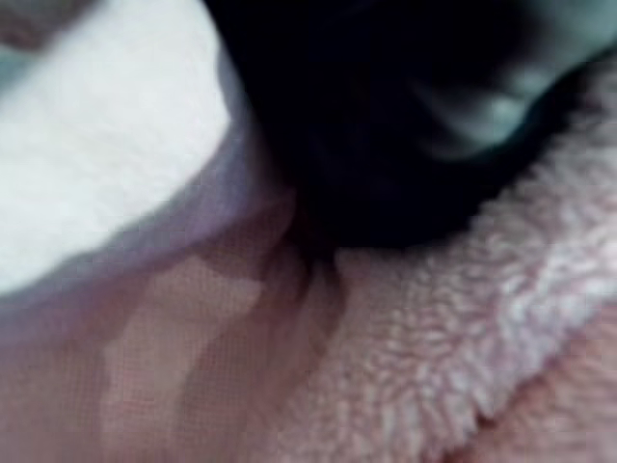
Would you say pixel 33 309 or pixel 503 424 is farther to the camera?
pixel 33 309

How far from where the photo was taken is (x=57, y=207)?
0.07 metres

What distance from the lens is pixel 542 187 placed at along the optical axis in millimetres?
69

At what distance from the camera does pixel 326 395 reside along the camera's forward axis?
81 mm

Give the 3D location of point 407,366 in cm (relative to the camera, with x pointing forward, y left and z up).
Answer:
(7.0, -2.2, -3.0)

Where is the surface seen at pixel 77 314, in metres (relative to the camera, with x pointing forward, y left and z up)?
(0.087, 0.070, -0.021)

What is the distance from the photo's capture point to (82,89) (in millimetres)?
62

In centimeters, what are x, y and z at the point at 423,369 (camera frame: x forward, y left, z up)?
(6.8, -2.5, -3.0)

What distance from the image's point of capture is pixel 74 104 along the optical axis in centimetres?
6.3

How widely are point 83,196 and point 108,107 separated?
2.2 cm

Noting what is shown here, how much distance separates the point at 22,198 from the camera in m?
0.06

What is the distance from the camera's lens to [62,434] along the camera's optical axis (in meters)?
0.09

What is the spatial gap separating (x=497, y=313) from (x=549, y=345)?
0.01 metres

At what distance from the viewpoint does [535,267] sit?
6.5 cm

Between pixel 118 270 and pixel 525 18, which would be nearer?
pixel 525 18

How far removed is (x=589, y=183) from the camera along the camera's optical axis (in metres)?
0.07

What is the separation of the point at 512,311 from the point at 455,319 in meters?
0.01

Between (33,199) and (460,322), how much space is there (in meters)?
0.10

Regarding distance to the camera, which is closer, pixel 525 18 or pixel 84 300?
pixel 525 18

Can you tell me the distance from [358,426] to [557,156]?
81 mm

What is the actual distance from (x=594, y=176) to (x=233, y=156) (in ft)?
0.28
